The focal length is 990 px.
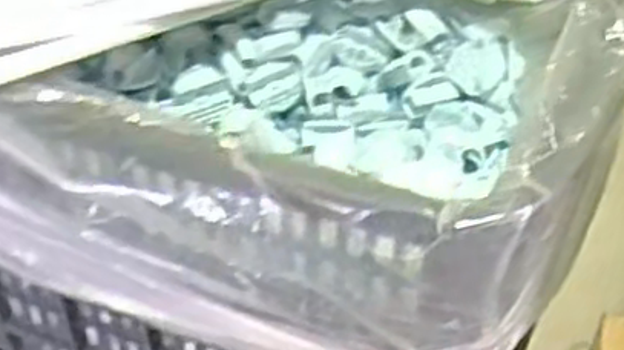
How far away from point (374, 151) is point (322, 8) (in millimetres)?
194

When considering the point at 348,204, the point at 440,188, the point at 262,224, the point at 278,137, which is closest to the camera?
the point at 348,204

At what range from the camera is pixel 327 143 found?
0.85 metres

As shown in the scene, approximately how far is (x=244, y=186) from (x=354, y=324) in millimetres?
138

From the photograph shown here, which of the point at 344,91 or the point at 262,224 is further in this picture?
the point at 344,91

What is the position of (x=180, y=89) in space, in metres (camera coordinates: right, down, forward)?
(-0.113, -0.073, 0.865)

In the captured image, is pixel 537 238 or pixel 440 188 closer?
pixel 537 238

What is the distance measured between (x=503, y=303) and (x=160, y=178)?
240 mm

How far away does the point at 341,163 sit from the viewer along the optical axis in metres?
0.82

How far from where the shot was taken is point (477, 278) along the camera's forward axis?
0.59 m

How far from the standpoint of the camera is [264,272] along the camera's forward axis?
2.181 ft

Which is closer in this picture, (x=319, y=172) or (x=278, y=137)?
(x=319, y=172)

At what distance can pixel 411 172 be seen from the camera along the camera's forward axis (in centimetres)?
77.9

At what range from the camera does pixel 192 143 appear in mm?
609

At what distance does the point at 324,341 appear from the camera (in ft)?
2.25

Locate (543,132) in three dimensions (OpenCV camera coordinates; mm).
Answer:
(144, -26, 615)

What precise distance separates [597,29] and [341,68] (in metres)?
0.28

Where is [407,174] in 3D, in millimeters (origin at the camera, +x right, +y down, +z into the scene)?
(74, -1, 775)

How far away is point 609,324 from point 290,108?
1.086 ft

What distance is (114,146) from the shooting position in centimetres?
62.3

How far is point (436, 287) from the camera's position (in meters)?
0.60

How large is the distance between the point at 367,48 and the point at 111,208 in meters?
0.34

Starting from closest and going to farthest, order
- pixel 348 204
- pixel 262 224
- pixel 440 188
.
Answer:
pixel 348 204
pixel 262 224
pixel 440 188
